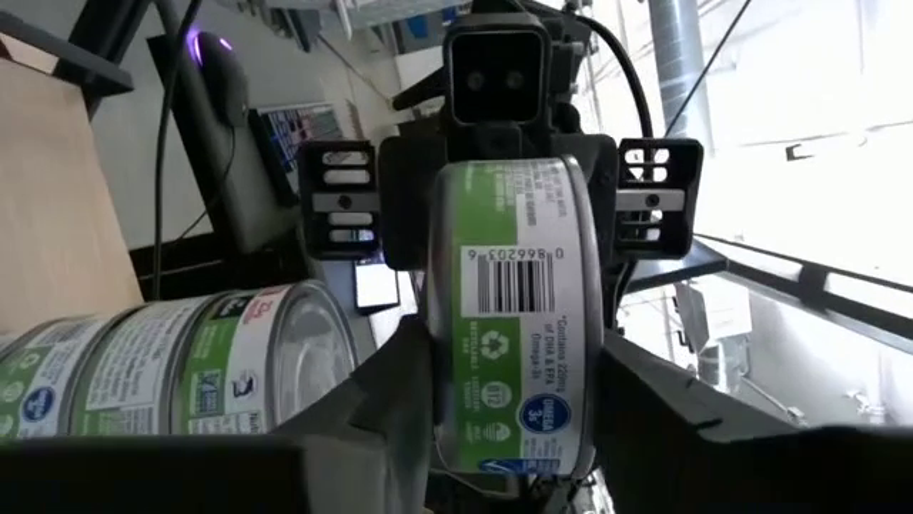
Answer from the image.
the round can @ <511, 280> actual length:
2.7 inches
breadth of the round can @ <511, 280>:
1.3 inches
measured depth of the round can @ <511, 280>:
3.6 inches
depth reading for the smooth printed label @ <223, 379>:
5.2 inches
